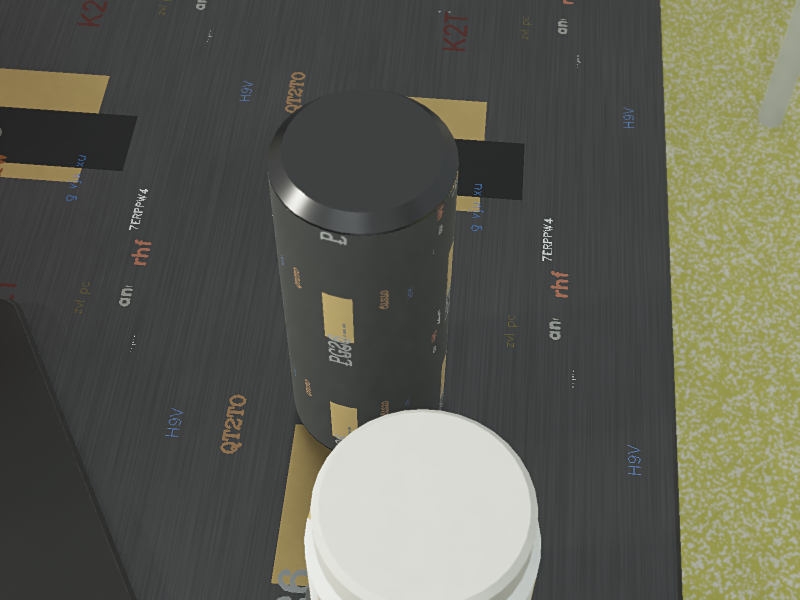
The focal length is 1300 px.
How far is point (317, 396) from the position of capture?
42.3cm

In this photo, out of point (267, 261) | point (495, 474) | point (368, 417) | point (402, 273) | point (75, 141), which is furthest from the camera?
point (75, 141)

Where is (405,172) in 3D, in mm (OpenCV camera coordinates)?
(1, -34, 351)

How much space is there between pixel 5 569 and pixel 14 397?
6.5 centimetres

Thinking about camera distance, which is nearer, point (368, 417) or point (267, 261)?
point (368, 417)

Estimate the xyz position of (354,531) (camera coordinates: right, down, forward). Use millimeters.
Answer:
(-11, 57, 317)

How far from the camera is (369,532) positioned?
1.039ft

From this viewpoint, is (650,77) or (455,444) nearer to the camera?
(455,444)

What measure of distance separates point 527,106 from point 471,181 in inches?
1.90

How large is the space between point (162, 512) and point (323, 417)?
0.211 feet

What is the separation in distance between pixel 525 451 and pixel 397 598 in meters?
0.154

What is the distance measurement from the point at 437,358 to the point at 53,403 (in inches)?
5.48

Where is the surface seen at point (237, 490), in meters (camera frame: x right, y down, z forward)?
(-0.056, 0.065, 0.444)

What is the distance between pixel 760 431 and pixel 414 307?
0.920 m

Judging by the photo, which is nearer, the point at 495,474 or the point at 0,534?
the point at 495,474

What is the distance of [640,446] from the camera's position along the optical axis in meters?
0.455

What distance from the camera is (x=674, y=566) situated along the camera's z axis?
429 mm

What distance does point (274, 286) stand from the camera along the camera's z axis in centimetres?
49.3

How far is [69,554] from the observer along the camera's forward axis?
0.422 meters

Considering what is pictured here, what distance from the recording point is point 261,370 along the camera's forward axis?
0.472m

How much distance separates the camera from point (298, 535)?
0.435 m

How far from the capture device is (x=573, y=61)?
0.563 meters

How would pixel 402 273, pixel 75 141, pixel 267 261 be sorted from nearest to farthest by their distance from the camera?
pixel 402 273
pixel 267 261
pixel 75 141
